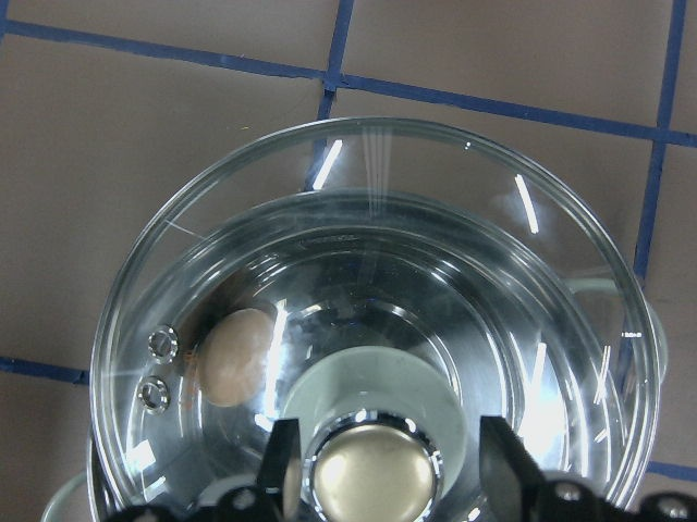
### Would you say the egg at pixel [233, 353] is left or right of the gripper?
Left.

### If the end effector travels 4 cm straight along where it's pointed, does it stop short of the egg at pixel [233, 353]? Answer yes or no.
Yes.

